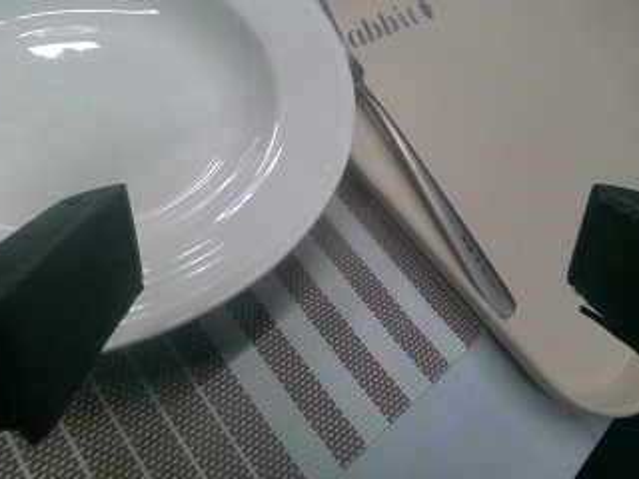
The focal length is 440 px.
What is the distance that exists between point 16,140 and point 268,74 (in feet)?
0.330

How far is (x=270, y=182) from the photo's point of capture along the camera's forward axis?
0.155 meters

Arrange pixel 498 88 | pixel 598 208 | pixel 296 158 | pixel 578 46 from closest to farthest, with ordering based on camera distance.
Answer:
pixel 598 208 < pixel 296 158 < pixel 498 88 < pixel 578 46

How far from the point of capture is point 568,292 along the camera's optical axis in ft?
0.634

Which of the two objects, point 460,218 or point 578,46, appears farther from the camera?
point 578,46

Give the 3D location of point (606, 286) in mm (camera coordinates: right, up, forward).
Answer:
(53, -9, 78)

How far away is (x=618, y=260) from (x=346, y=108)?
0.385ft

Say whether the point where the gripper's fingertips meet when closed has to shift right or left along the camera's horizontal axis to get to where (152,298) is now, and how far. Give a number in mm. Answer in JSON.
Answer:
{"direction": "left", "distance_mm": 55}

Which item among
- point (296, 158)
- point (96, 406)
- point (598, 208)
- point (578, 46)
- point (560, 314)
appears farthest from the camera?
point (578, 46)

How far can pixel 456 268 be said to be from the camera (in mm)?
181

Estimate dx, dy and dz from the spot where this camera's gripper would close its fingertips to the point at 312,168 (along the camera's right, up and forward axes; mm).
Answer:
(-9, 21, 49)

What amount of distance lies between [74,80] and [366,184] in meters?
0.132

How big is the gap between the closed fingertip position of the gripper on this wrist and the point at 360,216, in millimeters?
83

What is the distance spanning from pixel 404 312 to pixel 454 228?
0.048 meters

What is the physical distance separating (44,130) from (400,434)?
0.580 ft

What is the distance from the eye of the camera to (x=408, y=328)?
17.1 cm

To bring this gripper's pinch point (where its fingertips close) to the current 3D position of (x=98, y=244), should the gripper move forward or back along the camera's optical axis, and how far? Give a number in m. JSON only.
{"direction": "back", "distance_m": 0.034}

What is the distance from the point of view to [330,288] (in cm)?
17.1

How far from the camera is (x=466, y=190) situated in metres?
0.206

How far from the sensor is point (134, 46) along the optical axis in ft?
0.645

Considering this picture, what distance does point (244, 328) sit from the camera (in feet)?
0.515

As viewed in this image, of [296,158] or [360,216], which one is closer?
[296,158]

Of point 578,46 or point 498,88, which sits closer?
point 498,88

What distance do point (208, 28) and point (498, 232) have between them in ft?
0.536

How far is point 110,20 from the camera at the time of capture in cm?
19.8

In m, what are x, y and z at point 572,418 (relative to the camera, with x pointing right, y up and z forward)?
(0.100, -0.071, 0.169)

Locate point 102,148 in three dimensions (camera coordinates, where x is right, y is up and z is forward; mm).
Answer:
(-86, 36, 172)
